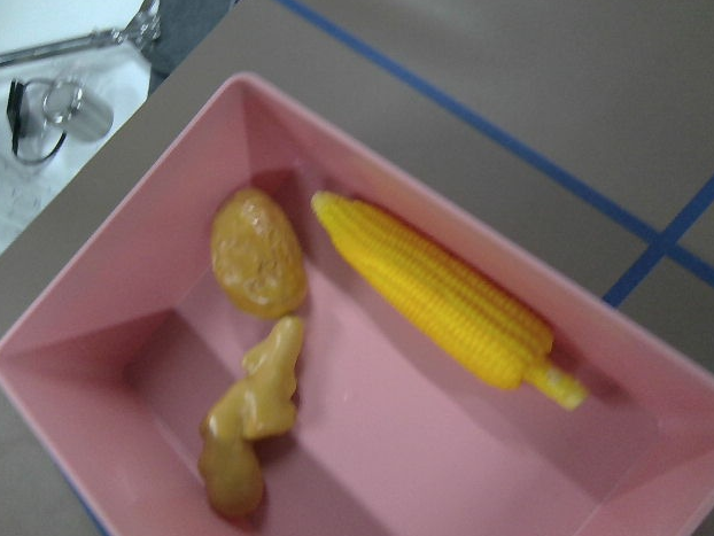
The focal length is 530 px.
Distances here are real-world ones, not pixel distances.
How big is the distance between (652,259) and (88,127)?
596 millimetres

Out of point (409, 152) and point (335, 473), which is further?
point (409, 152)

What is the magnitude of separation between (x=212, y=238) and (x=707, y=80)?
0.34 m

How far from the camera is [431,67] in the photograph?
1.322 ft

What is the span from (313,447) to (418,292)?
0.13 metres

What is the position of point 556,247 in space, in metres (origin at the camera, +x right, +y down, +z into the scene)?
(0.127, -0.013, 0.342)

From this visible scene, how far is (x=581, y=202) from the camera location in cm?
34.6

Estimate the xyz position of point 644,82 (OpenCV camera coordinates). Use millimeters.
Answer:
(192, -124, 357)

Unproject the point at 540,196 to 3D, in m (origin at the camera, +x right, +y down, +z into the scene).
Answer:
(0.121, -0.047, 0.353)

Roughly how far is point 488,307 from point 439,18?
9.54 inches

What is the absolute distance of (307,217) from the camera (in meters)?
0.39

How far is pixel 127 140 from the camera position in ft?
1.52

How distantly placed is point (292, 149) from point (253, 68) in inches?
4.21

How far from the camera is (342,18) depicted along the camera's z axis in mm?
437

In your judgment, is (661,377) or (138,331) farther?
(138,331)

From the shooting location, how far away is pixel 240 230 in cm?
35.2

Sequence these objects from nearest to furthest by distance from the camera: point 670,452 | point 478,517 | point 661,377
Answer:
point 661,377 → point 670,452 → point 478,517

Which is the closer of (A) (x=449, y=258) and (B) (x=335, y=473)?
(A) (x=449, y=258)

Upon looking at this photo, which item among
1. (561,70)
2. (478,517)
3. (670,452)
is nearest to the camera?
(670,452)

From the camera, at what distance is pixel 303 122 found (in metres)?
0.31

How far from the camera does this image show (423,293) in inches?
12.29

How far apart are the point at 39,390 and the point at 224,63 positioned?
294 millimetres

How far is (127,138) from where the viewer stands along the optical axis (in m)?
0.46
